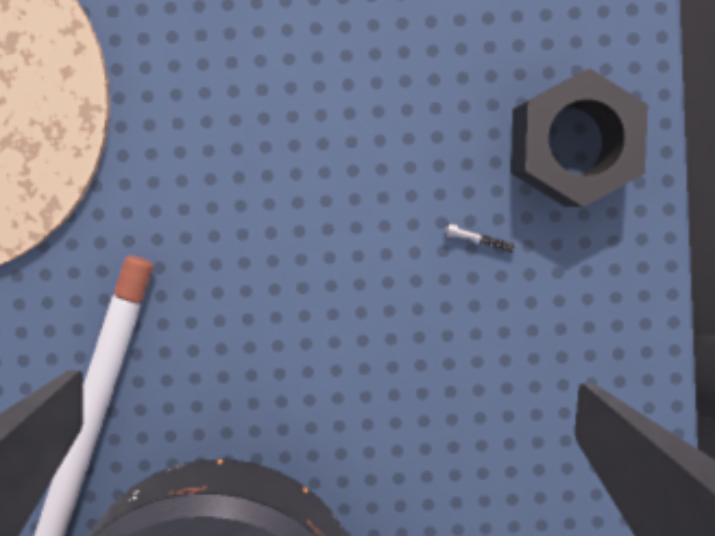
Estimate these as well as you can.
What's the straight distance from the bolt at (478, 238) over to the pen at (81, 454)?
[A] 21.7 centimeters [B] 12.8 centimeters [C] 7.6 centimeters
-> [B]
How far into the scene is the bolt at (478, 238), counting from the camera?
[A] 22.0 centimeters [B] 45.1 centimeters
-> [A]
Tell me the distance from the camera to the point at (504, 397).
[A] 47.2 centimeters [B] 22.8 centimeters
-> [B]
Estimate the camera's range to the point at (474, 103).
[A] 12.8 centimeters [B] 7.4 centimeters [C] 4.3 centimeters [D] 22.0 centimeters
-> [D]
How far off is the nut at (611, 123) from whoever took this picture?
[A] 36.2 centimeters [B] 61.6 centimeters [C] 105.0 centimeters [D] 21.2 centimeters
-> [D]
So how far is the point at (474, 103) from the nut at (611, 123)?
[A] 3.8 centimeters [B] 2.3 centimeters
-> [A]
Measure the straight-line distance from the point at (1, 112) to the point at (314, 334).
[A] 20.8 centimeters [B] 11.0 centimeters [C] 39.6 centimeters [D] 5.8 centimeters
-> [B]
